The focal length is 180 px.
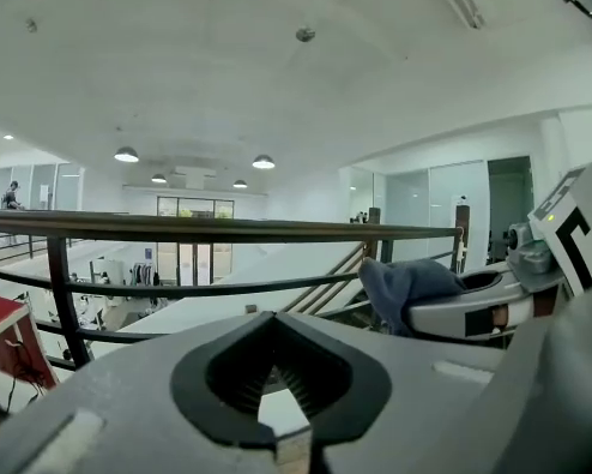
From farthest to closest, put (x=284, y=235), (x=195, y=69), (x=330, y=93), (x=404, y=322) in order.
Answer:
1. (x=330, y=93)
2. (x=195, y=69)
3. (x=284, y=235)
4. (x=404, y=322)

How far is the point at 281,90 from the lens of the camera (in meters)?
2.900

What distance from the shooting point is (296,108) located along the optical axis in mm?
3424

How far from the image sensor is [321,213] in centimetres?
439.0

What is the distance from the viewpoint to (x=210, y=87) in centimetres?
256.2

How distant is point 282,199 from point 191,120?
388.0cm

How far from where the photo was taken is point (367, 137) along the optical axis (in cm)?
270.5

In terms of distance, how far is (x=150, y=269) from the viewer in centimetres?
601.9

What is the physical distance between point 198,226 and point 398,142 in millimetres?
2796

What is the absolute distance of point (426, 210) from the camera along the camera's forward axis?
371.3cm

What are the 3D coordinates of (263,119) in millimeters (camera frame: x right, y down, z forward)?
(-724, -2784, 3747)

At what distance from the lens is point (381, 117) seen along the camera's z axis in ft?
7.804

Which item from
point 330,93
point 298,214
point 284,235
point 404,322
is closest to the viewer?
point 404,322

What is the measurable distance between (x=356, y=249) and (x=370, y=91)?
260.0 cm

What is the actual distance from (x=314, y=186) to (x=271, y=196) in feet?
10.187

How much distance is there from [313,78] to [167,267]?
27.606 ft

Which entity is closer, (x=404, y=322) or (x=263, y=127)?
(x=404, y=322)

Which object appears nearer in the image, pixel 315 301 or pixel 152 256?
pixel 315 301

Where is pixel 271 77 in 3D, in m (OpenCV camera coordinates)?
(-0.360, -2.849, 2.549)

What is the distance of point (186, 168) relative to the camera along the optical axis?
5.056 metres

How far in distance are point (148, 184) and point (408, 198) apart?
856.8 centimetres

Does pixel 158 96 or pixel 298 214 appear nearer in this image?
pixel 158 96

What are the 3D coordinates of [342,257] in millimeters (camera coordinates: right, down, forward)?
(685, 303, 2692)
